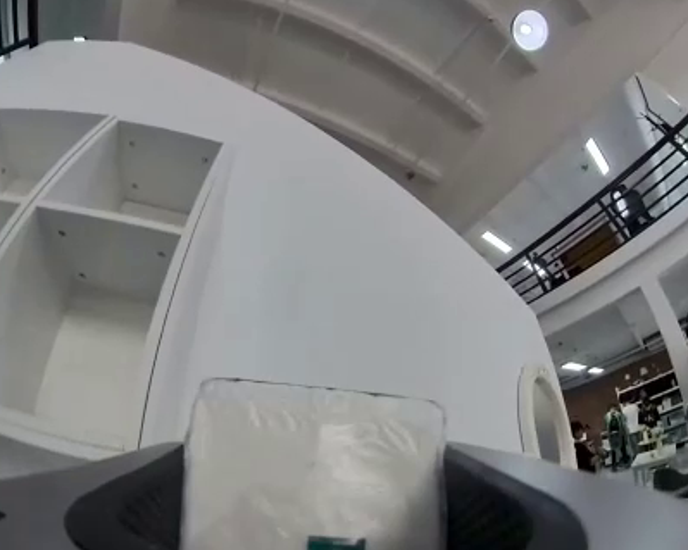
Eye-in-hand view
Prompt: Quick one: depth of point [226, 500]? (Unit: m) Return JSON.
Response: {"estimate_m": 0.06}

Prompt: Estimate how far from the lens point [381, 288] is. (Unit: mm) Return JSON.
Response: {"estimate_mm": 877}

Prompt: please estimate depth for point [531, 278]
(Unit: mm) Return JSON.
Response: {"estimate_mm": 3758}

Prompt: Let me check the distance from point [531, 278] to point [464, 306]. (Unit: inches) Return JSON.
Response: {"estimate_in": 141}

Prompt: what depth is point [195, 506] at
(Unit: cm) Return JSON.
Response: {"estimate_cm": 5}

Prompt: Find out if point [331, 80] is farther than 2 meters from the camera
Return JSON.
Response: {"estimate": true}

